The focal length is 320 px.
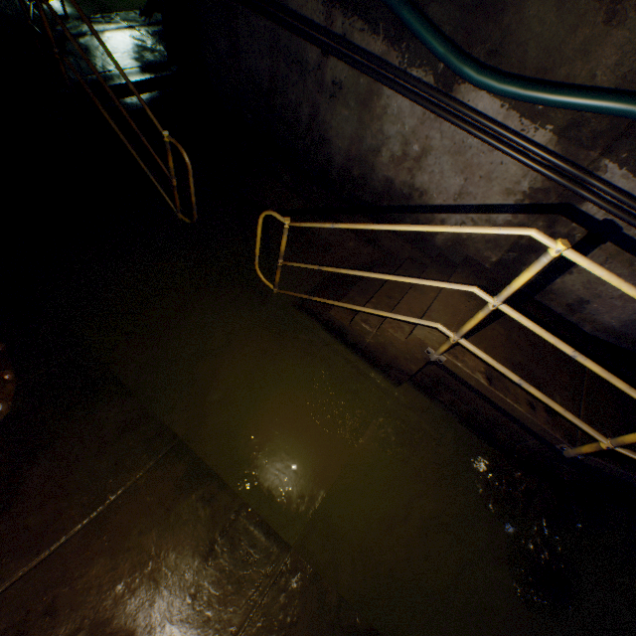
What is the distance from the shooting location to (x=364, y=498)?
285 centimetres

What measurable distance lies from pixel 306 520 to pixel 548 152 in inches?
140

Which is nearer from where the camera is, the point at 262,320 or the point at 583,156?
the point at 583,156

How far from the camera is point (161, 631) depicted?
77.2 inches

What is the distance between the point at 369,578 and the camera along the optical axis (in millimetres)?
2537

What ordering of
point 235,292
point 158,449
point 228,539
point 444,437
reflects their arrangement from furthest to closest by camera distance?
point 235,292 > point 444,437 > point 158,449 > point 228,539

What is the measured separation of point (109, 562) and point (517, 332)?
3.69m

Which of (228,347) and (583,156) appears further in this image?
(228,347)

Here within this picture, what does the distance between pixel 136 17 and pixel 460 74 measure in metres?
5.43

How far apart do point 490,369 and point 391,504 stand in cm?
149

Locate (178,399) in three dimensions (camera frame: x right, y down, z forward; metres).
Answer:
(-1.30, 0.76, 2.96)

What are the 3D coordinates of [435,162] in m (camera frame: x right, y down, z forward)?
(1.16, -1.53, 3.13)

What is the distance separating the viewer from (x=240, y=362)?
3.30 meters

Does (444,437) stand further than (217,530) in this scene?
Yes

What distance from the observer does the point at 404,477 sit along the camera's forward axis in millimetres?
3025

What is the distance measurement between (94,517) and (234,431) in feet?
3.63

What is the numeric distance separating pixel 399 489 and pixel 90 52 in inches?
249

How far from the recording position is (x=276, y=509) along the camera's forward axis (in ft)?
8.72

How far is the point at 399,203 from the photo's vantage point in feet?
11.9

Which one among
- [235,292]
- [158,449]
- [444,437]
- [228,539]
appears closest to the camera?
[228,539]

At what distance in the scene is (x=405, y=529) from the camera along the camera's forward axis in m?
2.79

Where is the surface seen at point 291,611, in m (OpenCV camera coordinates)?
(-0.18, 2.05, 2.22)

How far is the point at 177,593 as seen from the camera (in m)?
2.11
